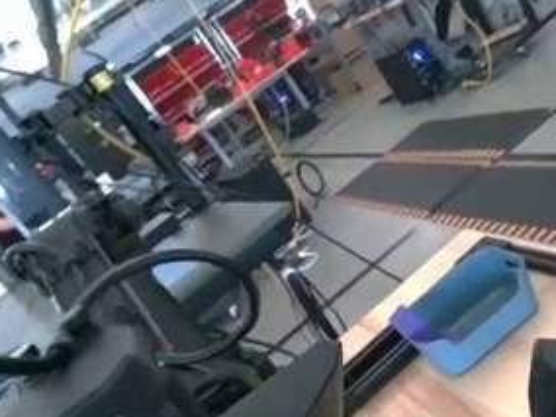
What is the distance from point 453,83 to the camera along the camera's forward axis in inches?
215.02

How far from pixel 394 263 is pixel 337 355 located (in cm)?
337.6

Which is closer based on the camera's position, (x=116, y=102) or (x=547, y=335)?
(x=547, y=335)

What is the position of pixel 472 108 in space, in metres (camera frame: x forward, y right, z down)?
(4.872, 1.520, -0.777)

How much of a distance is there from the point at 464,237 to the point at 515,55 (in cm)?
470.7

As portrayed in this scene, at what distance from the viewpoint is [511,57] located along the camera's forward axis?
5.194 m

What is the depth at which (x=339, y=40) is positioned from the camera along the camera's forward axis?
5648 mm

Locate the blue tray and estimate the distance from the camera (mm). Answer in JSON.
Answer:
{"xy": [496, 304], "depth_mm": 749}

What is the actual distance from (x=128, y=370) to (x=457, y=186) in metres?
3.768

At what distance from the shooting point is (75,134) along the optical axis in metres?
1.588

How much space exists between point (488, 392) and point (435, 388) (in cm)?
7.9

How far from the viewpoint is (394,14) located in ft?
17.790

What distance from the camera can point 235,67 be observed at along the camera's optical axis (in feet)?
17.647

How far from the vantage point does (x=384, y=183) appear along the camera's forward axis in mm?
4675

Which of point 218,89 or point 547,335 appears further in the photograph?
point 218,89

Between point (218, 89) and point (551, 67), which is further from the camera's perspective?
point (218, 89)

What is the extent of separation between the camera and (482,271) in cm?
77.2

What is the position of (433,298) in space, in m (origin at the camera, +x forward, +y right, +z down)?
(0.766, 0.193, 0.111)
